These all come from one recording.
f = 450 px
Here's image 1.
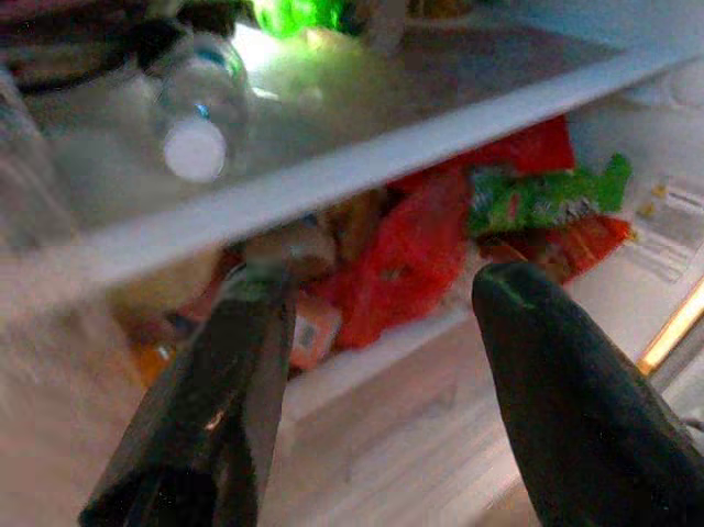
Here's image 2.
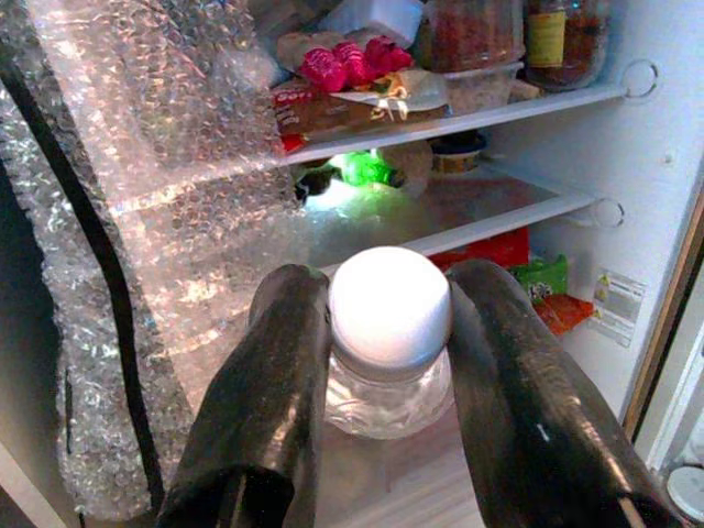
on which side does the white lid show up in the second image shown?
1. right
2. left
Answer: 1
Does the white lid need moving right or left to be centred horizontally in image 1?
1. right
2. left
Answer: 1
